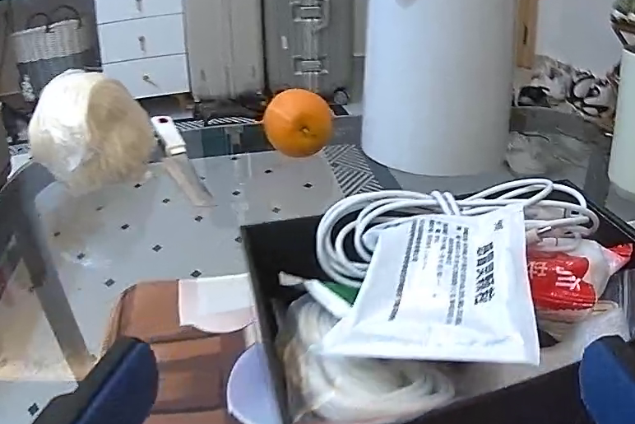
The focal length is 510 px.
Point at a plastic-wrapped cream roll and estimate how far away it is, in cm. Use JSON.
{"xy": [90, 132], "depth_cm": 37.0}
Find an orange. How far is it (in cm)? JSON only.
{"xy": [298, 123], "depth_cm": 44.2}
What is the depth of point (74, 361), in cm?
23.0
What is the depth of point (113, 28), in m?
1.671
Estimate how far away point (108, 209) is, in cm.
37.8
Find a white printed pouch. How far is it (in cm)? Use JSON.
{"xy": [444, 296], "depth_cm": 16.9}
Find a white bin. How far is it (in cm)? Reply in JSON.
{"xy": [440, 41], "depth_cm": 40.3}
